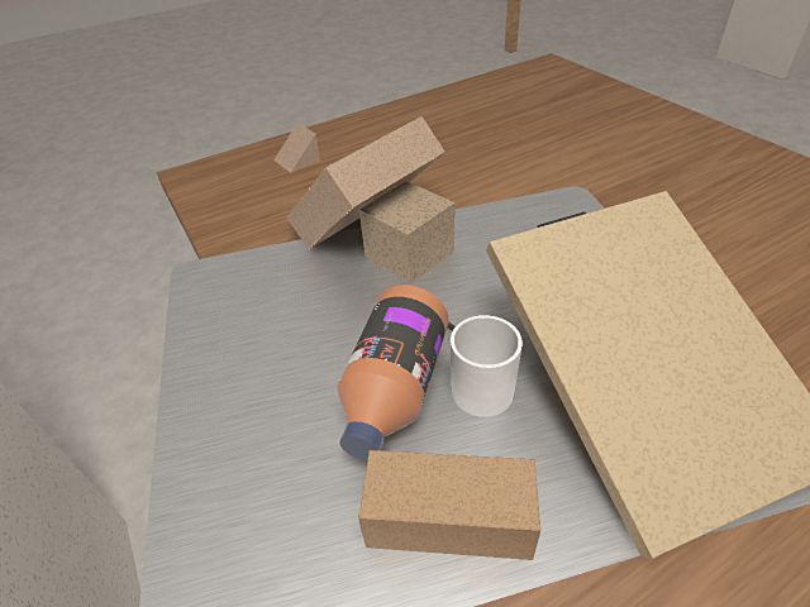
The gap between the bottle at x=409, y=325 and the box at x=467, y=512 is 0.5 centimetres.
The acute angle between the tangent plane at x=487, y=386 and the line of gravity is 1 deg.
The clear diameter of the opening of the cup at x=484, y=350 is 5.0 centimetres.
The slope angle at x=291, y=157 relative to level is 40 deg.
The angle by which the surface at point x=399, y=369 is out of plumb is 61 deg.
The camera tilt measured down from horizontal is 44 deg.
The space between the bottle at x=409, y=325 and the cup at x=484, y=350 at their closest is 1.3 centimetres.
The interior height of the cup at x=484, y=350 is 5.8 centimetres.
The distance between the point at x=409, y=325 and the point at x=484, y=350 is 7.5 centimetres.
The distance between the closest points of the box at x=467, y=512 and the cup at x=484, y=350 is 6.3 centimetres.
